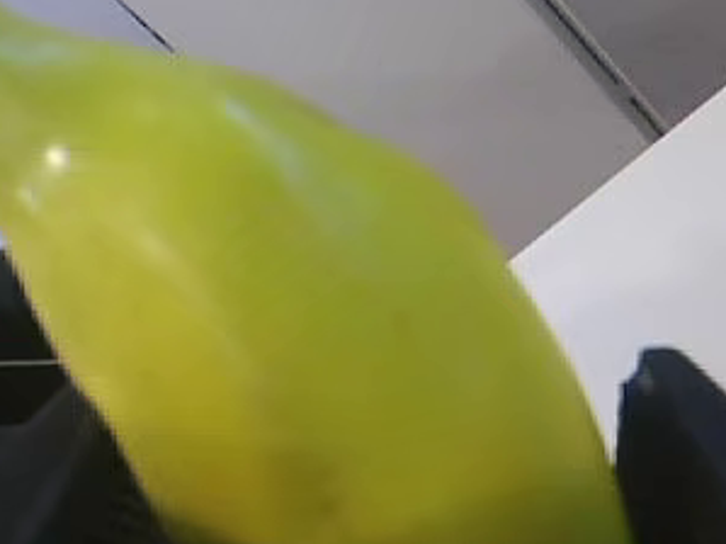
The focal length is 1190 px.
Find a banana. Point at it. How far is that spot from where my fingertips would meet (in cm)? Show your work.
Where the fingertips would meet: at (375, 386), depth ≈ 12.1 cm
Banana: at (312, 380), depth ≈ 9.2 cm
Forward = object depth − fingertip depth = 9.2 − 12.1 = -2.9 cm
Right of the fingertips ≈ -0.5 cm
Down from the fingertips ≈ -0.7 cm
Total distance = √(forward² + right² + down²) = √((-2.9)² + (-0.5)² + (-0.7)²) = 3.0 cm
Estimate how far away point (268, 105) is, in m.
0.103
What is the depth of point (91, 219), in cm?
9.6
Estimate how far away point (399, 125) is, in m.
1.345
